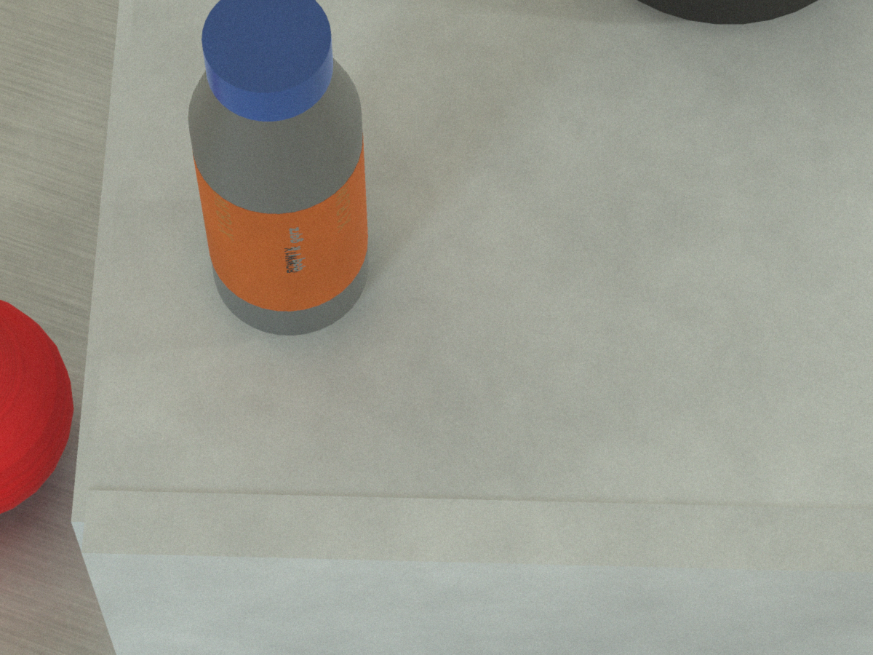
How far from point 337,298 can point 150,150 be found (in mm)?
76

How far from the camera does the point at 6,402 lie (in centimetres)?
86.2

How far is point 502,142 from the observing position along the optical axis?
724 mm

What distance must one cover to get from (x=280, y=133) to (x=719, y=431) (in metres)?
0.152

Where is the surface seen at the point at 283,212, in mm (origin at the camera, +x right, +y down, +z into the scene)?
(-37, -28, 636)

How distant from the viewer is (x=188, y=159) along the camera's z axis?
721mm

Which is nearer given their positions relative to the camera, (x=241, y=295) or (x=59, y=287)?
(x=241, y=295)

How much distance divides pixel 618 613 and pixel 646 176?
4.73 inches

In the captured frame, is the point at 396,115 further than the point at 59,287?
No

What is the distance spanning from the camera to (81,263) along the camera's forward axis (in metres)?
0.959

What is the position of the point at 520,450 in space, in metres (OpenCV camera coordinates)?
(0.022, 0.032, 0.684)

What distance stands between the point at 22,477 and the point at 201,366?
0.200 metres

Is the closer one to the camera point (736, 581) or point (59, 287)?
point (736, 581)

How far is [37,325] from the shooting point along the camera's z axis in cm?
89.2

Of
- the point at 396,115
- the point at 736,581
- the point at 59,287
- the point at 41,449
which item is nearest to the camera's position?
the point at 736,581

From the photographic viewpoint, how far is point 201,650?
740 mm

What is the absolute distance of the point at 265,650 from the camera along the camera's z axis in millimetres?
738

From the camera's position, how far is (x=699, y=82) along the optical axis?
0.732 metres

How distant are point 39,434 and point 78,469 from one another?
0.194 metres

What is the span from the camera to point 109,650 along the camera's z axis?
89.4 cm

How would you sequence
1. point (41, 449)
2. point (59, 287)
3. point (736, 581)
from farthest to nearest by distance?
point (59, 287) → point (41, 449) → point (736, 581)

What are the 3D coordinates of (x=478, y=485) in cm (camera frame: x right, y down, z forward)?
(1.1, 4.1, 68.0)

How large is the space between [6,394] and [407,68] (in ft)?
0.684
